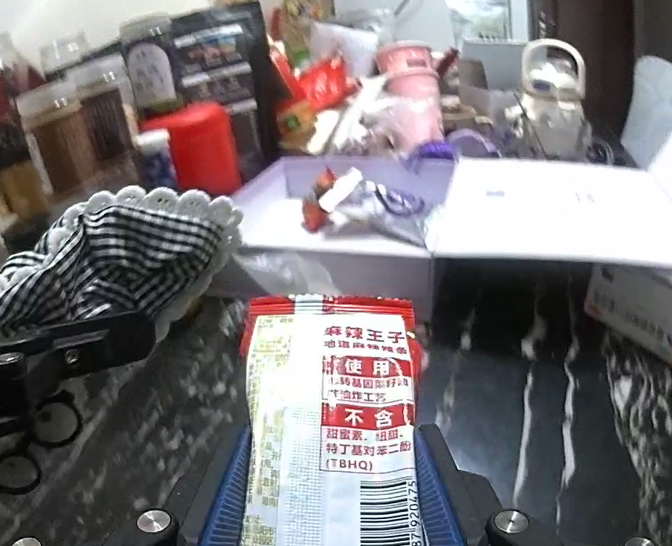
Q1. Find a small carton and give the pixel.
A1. (670, 315)

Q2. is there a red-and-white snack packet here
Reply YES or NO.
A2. YES

